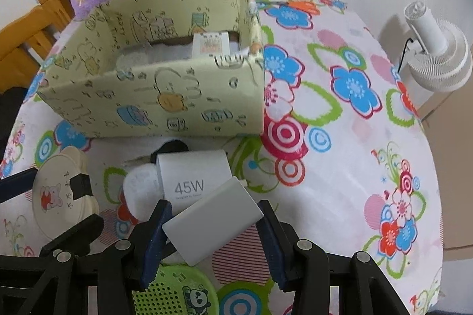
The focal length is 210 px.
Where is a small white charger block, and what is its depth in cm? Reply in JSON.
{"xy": [215, 219], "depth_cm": 9.5}
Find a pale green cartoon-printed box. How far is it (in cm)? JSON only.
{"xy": [206, 95], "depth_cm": 13.4}
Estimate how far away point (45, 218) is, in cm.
12.0
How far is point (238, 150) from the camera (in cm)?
19.6
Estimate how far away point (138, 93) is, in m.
0.132
